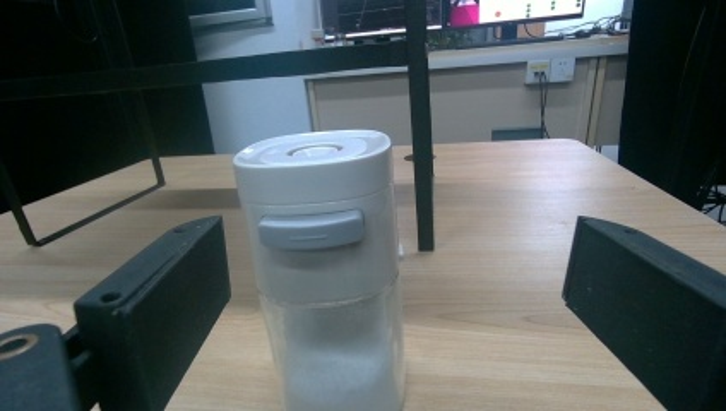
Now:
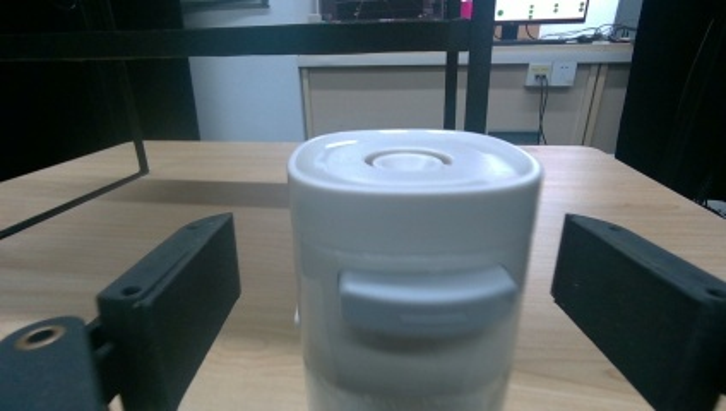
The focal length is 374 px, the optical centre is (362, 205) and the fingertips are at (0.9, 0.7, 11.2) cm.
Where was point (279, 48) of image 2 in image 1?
[264, 72]
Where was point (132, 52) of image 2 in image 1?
[146, 83]
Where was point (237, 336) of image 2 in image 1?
[235, 305]
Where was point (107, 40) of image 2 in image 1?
[124, 75]
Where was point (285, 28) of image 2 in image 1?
[265, 56]
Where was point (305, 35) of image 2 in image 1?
[281, 60]
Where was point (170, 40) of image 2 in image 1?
[175, 71]
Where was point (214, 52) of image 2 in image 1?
[213, 78]
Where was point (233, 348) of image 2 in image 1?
[231, 313]
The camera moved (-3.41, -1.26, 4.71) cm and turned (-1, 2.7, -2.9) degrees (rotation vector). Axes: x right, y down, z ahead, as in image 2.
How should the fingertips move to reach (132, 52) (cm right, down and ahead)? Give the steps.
Same point in image 1: (146, 83)
Lens distortion: small
Corrected for the turn = (146, 83) rotated by (1, -2.7, 2.9) degrees = (127, 60)
Disparity in y = 60 - 52 = 8 px, too small to triangulate
Estimated depth ≈ 22.8 cm
Right of the camera ≈ -14.2 cm
Down from the camera ≈ -9.4 cm
Offset = (right, down, depth) - fingertips = (-14.2, -9.4, 22.8) - (0.9, 0.7, 11.2) = (-15.1, -10.1, 11.6) cm
Would closing now pinch that exact spot? no
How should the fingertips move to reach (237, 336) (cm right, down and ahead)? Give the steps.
Same point in image 1: (235, 305)
Lens distortion: small
Corrected for the turn = (235, 305) rotated by (1, -2.7, 2.9) degrees = (211, 293)
Disparity in y = 293 - 336 = -43 px
Pixels from centre = 293 - 205 = 88 px
Depth = (focal length · move down - pixels from centre · move ahead) / disparity = (374 · (-1.26) - 88 · 4.71) / (-43) = (-471.24 - 414.48) / (-43) = -885.72 / (-43) = 20.6 cm
Right of the camera = (x - centre x) · depth / focal length = (237 - 362) · 20.6 / 374 = -6.9 cm
Down from the camera = (y - centre y) · depth / focal length = (336 - 205) · 20.6 / 374 = 7.2 cm
Offset = (right, down, depth) - fingertips = (-6.9, 7.2, 20.6) - (0.9, 0.7, 11.2) = (-7.8, 6.5, 9.4) cm
Would closing now pinch that exact spot? no
